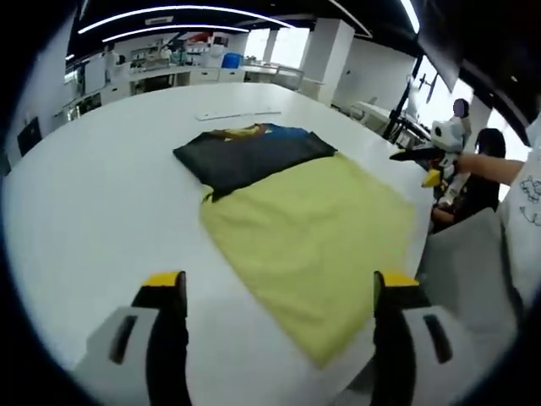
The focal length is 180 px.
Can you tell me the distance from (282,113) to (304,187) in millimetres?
397

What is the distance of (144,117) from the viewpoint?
15.72 inches

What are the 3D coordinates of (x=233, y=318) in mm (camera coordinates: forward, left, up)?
(135, 41, -112)

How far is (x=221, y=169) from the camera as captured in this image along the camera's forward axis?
265 mm

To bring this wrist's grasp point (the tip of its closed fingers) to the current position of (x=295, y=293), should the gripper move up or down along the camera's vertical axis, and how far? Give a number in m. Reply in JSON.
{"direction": "down", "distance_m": 0.047}

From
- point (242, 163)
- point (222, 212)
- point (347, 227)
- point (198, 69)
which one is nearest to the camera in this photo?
point (222, 212)

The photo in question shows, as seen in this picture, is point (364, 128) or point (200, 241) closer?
point (200, 241)

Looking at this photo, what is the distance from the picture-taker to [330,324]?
0.473 ft

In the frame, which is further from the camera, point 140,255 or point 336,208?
point 336,208

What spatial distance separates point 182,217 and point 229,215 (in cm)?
6.2

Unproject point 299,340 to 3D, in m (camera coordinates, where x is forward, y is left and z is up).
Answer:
(0.129, -0.021, -0.135)

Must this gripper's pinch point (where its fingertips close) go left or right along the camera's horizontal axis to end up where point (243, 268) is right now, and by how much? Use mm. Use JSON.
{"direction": "left", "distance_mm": 34}

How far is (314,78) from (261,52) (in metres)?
3.074

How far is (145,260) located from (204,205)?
10.2 cm

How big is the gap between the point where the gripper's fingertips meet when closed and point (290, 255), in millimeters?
75

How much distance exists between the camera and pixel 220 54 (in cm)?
174.1

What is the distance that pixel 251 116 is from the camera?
0.500m

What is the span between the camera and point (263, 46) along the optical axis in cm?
480.1

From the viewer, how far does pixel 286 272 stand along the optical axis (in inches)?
7.07

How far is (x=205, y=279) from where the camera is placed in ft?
0.510

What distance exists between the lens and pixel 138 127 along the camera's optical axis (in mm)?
348

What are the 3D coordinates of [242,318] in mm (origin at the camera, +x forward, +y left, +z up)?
(136, 33, -112)

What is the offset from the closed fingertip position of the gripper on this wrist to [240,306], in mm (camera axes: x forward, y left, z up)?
(20, 33, -53)

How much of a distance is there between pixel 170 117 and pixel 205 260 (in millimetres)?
450

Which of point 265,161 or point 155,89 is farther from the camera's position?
point 155,89

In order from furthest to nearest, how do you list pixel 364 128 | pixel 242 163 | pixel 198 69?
1. pixel 198 69
2. pixel 364 128
3. pixel 242 163

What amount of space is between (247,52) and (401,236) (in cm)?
771.0
